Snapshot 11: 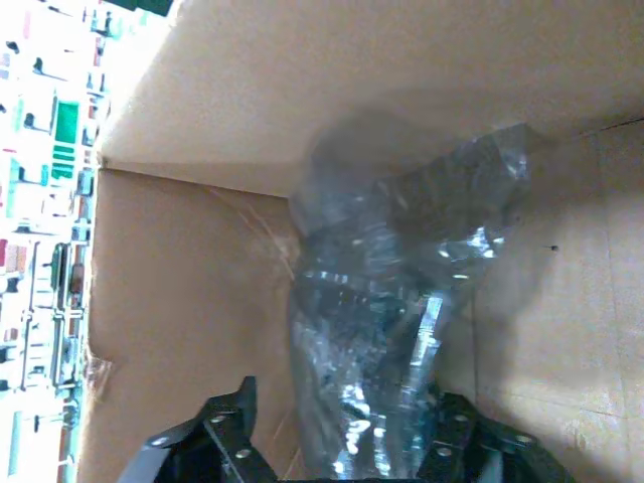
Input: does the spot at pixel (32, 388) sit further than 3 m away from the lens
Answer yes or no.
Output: Yes.
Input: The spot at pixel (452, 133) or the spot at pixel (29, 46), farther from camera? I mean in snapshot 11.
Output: Farther: the spot at pixel (29, 46)
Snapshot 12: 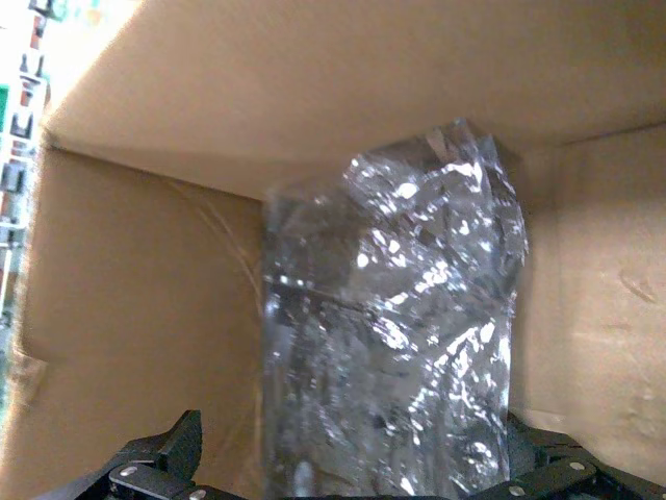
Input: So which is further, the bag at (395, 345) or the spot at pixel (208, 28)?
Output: The bag at (395, 345) is the more distant one.
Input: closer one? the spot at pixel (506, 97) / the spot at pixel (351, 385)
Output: The nearer one is the spot at pixel (506, 97).
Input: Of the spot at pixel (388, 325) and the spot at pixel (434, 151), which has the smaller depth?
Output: The nearer one is the spot at pixel (434, 151).
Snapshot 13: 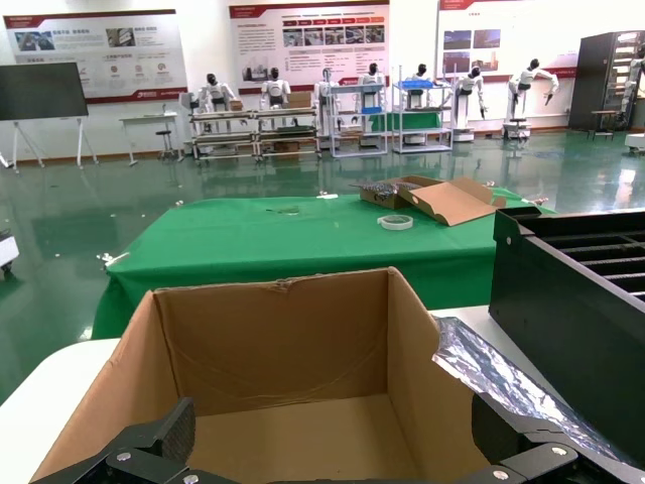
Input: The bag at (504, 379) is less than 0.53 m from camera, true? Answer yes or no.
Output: Yes.
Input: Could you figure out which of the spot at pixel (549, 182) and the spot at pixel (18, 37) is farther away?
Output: The spot at pixel (18, 37) sits farther back.
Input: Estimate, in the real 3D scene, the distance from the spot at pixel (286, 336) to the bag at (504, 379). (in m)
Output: Around 0.231 m, point to point.
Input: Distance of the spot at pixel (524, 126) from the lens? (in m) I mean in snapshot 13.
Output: 6.864 m or so.
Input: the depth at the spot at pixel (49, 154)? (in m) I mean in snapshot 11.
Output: About 5.574 m.
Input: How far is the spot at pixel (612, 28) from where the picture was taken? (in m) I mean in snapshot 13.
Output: The camera is 6.771 m from the spot at pixel (612, 28).
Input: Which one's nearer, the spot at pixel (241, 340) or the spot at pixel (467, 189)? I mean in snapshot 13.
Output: It looks like the spot at pixel (241, 340) is nearer.
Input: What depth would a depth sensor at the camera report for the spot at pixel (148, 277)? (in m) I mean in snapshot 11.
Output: The depth is 0.218 m.
